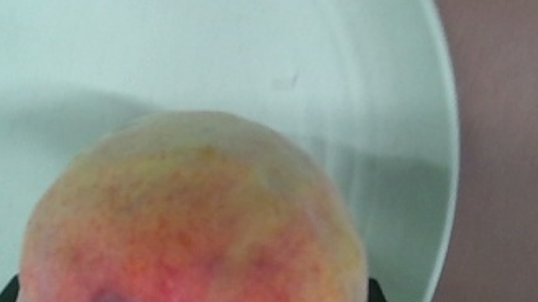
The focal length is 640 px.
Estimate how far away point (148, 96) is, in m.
0.19
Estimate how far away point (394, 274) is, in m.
0.19
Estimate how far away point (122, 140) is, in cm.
12.5
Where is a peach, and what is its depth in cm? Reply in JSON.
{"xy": [196, 274], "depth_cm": 10.7}
